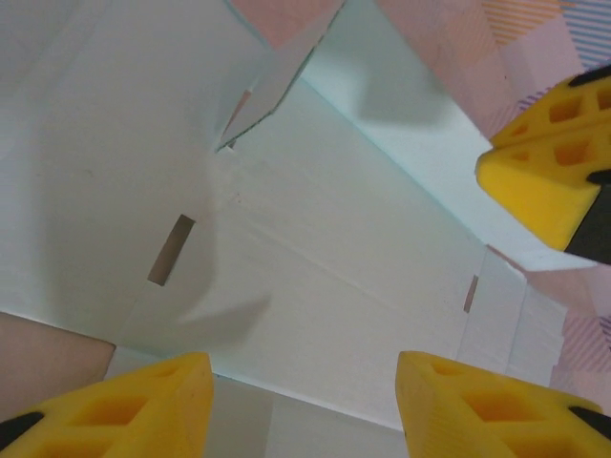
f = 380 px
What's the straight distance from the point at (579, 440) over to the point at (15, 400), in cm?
roughly 10.4 cm

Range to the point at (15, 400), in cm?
roughly 7.9 cm

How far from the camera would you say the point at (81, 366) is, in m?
roughly 0.088 m

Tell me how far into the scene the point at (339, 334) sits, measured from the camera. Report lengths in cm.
roughly 14.6 cm

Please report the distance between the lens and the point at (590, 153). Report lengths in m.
roughly 0.112 m

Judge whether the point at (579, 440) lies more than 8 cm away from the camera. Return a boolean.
false

